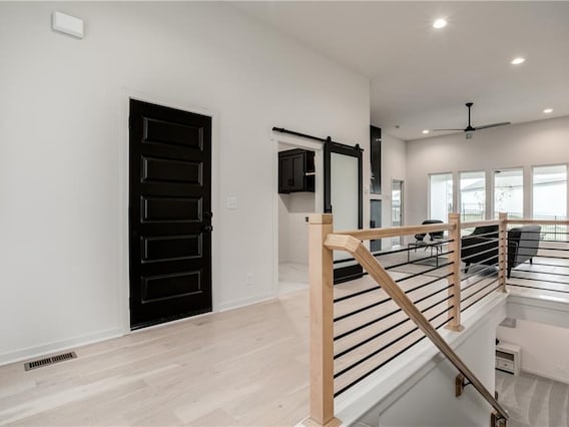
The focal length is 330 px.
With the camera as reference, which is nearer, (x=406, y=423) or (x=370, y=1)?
(x=406, y=423)

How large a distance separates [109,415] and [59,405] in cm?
33

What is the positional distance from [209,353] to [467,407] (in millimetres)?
2191

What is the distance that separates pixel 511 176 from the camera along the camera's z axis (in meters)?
8.12

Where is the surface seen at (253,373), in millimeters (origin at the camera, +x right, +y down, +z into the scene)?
(-190, 1005, 2116)

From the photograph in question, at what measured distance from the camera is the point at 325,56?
4.63 meters

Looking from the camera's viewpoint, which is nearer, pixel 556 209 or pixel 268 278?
pixel 268 278

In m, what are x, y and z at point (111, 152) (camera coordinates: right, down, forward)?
(-1.38, -0.49, 2.74)

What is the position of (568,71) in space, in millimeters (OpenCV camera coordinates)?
(4405, -2198, 5027)

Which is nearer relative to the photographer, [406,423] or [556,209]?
[406,423]

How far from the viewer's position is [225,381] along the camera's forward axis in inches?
79.6

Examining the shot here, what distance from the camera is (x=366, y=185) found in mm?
5361

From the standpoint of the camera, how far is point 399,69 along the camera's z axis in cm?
511

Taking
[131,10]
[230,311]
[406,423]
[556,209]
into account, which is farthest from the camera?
[556,209]

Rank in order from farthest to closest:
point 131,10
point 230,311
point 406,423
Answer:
point 230,311 → point 131,10 → point 406,423

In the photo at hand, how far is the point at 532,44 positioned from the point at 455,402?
446 cm

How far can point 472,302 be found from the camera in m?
3.32

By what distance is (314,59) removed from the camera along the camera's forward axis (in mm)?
4472

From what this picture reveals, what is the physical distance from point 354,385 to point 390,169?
8293 millimetres

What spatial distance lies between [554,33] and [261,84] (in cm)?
362

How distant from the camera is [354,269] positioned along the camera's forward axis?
4926 millimetres

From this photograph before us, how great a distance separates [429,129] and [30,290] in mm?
8804

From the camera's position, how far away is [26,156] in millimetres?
2376
